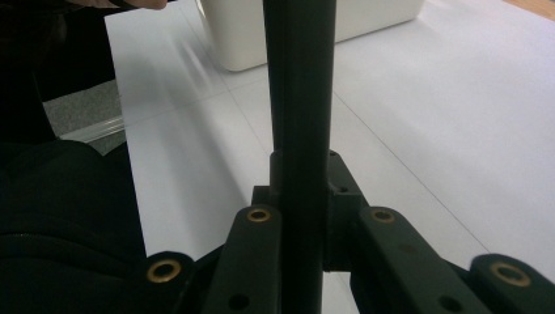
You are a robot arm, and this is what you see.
- With the bracket at (x=299, y=98) as zero, what's the depth of the spot at pixel (x=529, y=131) in cm?
- about 16.7 cm
- With the spot at pixel (x=162, y=109) as zero, what's the depth of the spot at pixel (x=191, y=18) in cm?
- about 11.7 cm
- With the spot at pixel (x=317, y=56) as zero, what's the depth of the spot at pixel (x=125, y=42) in cm?
- about 30.2 cm
- With the spot at pixel (x=314, y=122) as zero, what's the depth of the spot at pixel (x=539, y=76) in cm?
- about 20.9 cm
